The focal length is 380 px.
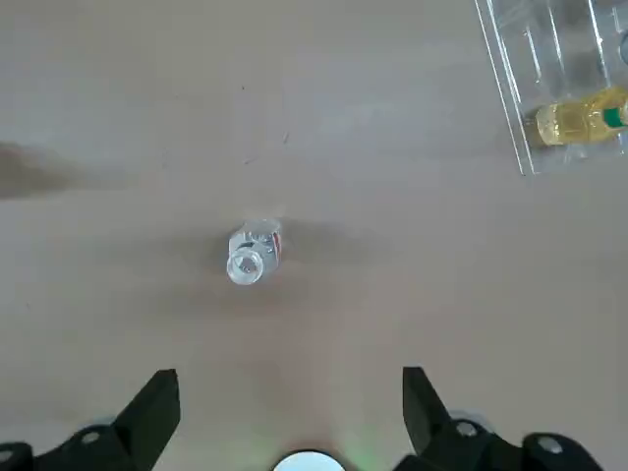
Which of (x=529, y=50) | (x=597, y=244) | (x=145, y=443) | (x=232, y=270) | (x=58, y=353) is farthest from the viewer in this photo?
(x=58, y=353)

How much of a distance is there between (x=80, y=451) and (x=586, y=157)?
28.38 inches

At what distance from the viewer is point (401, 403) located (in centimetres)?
67.6

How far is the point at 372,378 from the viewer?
0.667 m

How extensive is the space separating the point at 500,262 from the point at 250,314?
42.8 centimetres

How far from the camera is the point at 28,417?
0.683m

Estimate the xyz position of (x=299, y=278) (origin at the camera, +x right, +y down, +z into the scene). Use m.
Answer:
(-0.025, 0.072, 0.635)

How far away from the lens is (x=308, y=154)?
0.599m

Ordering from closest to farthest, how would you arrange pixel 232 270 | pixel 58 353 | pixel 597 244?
pixel 232 270 → pixel 597 244 → pixel 58 353

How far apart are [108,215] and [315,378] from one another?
44.4 cm

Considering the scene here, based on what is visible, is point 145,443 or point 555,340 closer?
point 145,443

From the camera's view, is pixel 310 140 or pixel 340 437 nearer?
pixel 310 140

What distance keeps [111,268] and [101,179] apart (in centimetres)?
14.8

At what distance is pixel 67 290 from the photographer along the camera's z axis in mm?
640

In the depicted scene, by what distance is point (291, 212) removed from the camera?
61.6 centimetres

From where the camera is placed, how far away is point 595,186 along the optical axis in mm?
602

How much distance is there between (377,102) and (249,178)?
0.232 m

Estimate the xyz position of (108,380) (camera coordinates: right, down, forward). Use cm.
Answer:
(-36.5, 25.7, 67.0)

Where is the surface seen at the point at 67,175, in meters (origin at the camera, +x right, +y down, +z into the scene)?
(-0.396, -0.096, 0.607)

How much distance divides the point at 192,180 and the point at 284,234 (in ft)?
0.560

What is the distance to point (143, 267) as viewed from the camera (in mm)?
633

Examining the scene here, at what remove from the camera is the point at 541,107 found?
0.578 metres
